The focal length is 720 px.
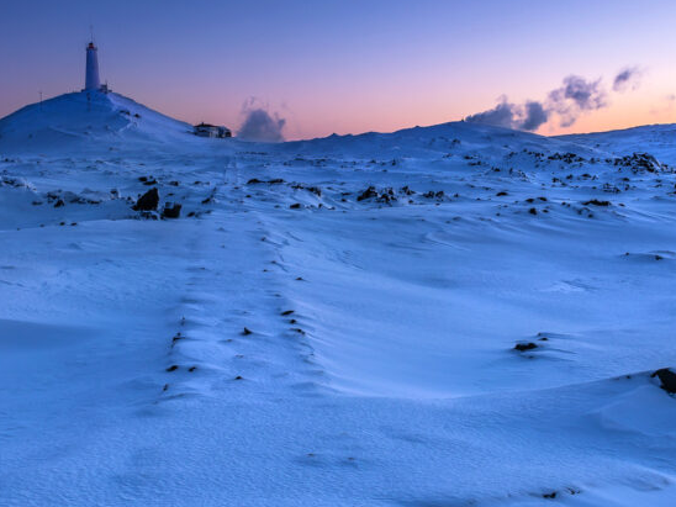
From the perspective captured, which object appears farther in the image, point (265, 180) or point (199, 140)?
point (199, 140)

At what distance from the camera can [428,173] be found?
61.8 feet

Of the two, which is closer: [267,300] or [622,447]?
[622,447]

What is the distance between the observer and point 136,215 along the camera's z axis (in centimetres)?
1026

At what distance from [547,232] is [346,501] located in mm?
8042

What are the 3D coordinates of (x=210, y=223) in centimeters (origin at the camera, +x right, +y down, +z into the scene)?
(-167, -38, 939)

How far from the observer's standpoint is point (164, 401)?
10.8 feet

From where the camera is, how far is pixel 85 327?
469 centimetres

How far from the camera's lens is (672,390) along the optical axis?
122 inches

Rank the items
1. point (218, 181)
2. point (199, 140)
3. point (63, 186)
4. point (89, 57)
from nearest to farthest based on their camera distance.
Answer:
point (63, 186) < point (218, 181) < point (199, 140) < point (89, 57)

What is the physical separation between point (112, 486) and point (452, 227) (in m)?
7.65

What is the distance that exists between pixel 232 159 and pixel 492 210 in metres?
13.9

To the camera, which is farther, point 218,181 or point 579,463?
point 218,181

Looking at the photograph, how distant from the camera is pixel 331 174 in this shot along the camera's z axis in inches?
736

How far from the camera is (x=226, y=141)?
3405 centimetres

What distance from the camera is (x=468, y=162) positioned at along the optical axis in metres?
22.3

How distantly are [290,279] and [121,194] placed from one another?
6653 millimetres

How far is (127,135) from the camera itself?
32131 millimetres

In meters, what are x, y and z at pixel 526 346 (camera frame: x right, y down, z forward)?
(1.16, 0.58, 4.42)

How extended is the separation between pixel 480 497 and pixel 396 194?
11274 mm

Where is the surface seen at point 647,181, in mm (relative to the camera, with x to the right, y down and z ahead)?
(7195, -1644, 16925)

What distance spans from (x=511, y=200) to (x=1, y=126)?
103 ft

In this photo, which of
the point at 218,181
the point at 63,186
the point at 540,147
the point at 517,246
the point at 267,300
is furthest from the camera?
the point at 540,147
